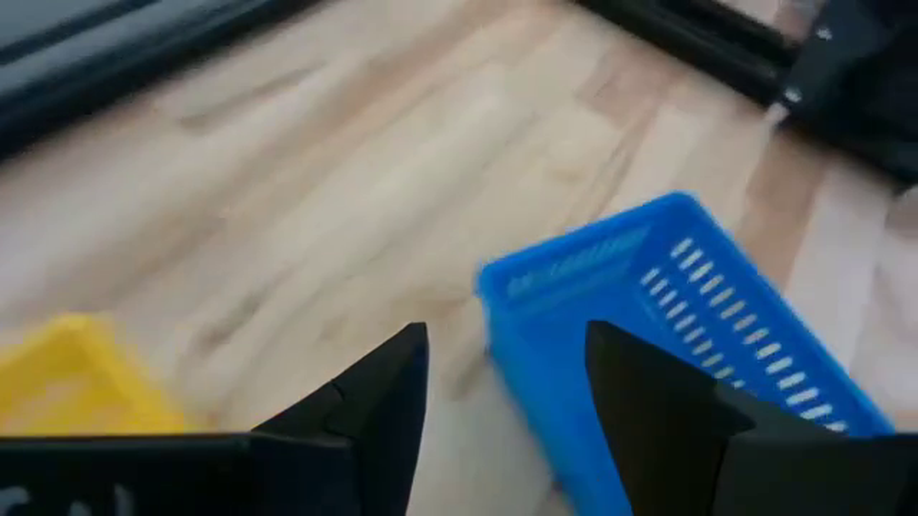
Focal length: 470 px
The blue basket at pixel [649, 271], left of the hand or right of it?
right
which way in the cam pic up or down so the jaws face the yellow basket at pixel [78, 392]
down
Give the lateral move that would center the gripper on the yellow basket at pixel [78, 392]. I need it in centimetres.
13.2 centimeters to the left
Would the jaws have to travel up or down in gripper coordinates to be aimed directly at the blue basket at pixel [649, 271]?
down
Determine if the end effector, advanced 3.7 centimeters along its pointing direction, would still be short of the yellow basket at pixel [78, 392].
no
